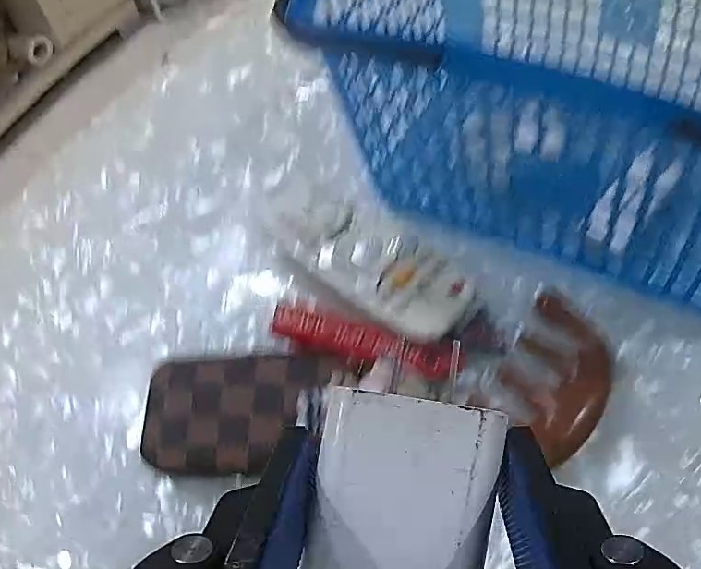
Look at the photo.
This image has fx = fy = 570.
The camera's distance to pixel (x=375, y=281) is greater than its distance to pixel (x=290, y=477) by 185 mm.
The distance of pixel (x=358, y=308) from pixel (x=349, y=219) is about 57 mm.
Of pixel (x=240, y=17) and pixel (x=358, y=308), the one sitting further away is pixel (x=240, y=17).
The camera sees pixel (x=349, y=219) at a depth of 314 mm.
